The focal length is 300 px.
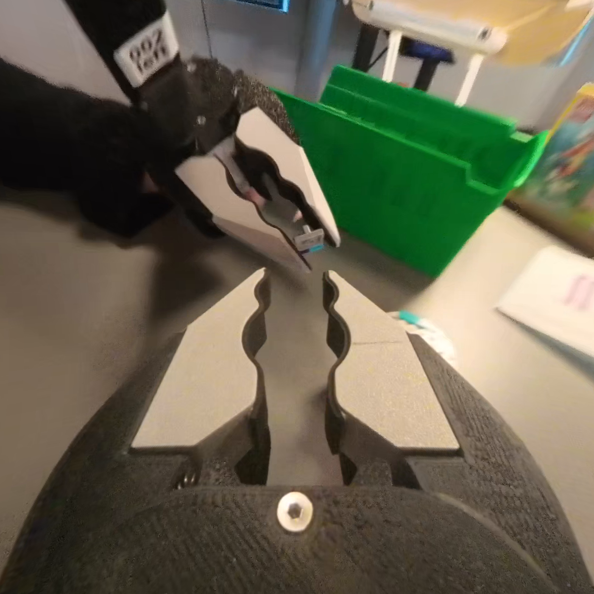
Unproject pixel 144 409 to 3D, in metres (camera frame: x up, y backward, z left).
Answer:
(-0.026, -0.072, 0.036)

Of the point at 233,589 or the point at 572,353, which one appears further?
the point at 572,353

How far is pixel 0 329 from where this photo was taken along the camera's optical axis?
0.185 metres

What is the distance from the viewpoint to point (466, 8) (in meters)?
0.377

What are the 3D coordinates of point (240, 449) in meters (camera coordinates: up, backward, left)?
(-0.036, -0.072, 0.013)

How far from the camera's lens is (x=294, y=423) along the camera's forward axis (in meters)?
0.172

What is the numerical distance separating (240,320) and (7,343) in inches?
6.77

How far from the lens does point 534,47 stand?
0.336 meters

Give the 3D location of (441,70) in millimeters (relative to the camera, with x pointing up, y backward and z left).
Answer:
(2302, -3125, -1469)

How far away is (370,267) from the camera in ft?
0.940

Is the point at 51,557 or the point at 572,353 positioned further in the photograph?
the point at 572,353

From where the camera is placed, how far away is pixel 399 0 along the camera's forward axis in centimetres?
43.3

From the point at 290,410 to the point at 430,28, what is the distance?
1.646 ft

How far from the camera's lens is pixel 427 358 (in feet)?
0.280

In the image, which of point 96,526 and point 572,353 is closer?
point 96,526

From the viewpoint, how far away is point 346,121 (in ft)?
0.823

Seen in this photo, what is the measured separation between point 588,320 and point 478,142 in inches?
9.21

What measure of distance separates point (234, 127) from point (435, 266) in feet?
0.665

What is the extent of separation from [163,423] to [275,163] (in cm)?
15.7

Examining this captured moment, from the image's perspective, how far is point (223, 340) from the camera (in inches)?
3.64

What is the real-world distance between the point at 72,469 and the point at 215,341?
43 millimetres
